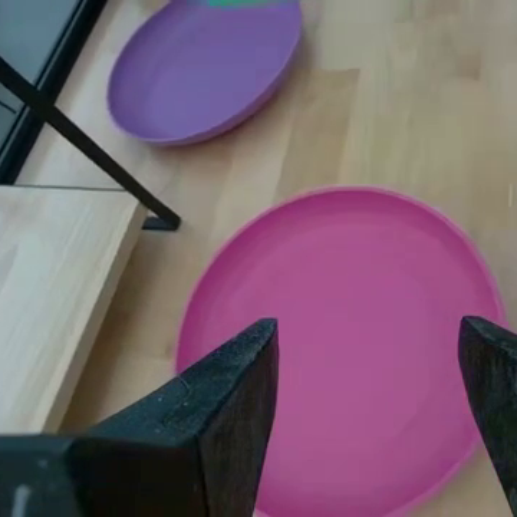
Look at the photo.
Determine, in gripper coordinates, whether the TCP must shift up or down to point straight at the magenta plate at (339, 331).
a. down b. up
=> a
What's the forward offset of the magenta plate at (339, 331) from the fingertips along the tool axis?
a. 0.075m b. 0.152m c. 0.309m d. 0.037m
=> b
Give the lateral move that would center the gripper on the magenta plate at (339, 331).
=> 0.004m to the left.
